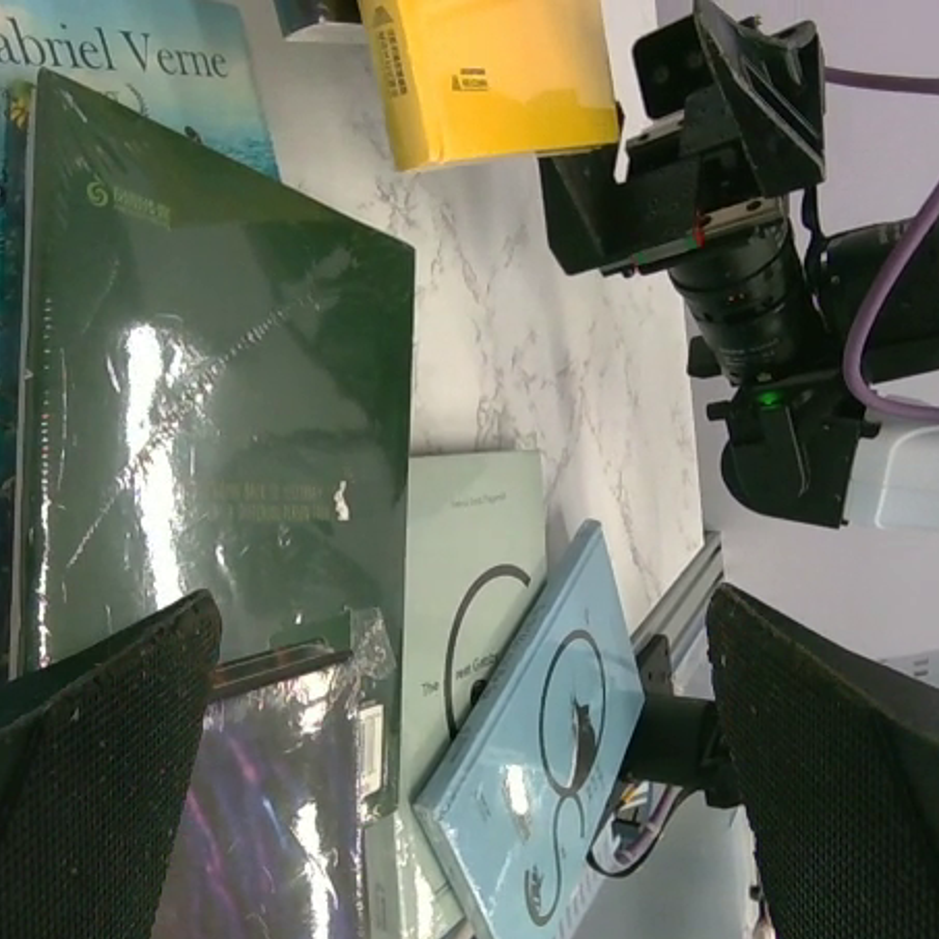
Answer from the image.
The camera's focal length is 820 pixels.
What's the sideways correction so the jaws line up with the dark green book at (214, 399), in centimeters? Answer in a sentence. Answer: Laterally, the dark green book at (214, 399) lies away from the gripper tips by 7 centimetres to the left.
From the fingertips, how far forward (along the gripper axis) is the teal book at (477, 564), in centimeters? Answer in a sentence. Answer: The axial distance from the jaws to the teal book at (477, 564) is 15 centimetres.
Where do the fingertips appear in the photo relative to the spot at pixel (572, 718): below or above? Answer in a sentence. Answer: In the photo, the fingertips are above the spot at pixel (572, 718).
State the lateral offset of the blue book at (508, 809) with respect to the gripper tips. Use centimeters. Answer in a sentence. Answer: The side offset from the fingertips to the blue book at (508, 809) works out to 2 centimetres to the right.
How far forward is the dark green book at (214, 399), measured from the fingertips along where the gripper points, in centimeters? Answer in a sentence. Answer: The fingertips would draw level with the dark green book at (214, 399) after a forward move of 9 centimetres.
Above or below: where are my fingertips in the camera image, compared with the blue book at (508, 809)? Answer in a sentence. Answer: In the camera image, the fingertips are above the blue book at (508, 809).
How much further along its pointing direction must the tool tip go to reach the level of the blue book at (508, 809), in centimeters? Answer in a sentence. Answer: Ignoring sideways offset, the blue book at (508, 809) is ahead of the fingertips along the gripper's pointing direction by 5 centimetres.
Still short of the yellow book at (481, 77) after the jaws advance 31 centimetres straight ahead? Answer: no
